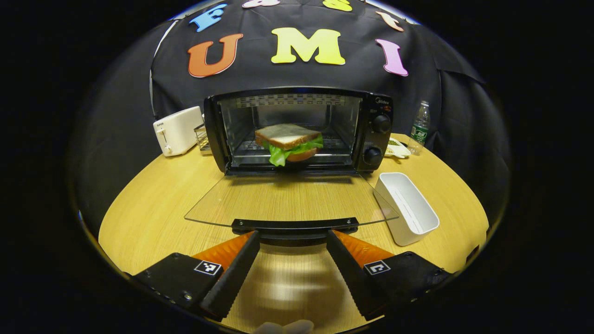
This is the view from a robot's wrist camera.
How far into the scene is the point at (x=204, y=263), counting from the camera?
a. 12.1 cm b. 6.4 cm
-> b
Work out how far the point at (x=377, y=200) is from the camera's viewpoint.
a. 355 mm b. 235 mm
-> b
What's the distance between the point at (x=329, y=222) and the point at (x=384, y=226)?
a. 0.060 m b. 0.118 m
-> b
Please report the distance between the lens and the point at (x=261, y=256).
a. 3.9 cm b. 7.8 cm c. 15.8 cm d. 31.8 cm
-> c
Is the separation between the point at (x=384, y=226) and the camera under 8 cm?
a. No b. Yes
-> a
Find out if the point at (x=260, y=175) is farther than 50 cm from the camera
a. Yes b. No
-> b
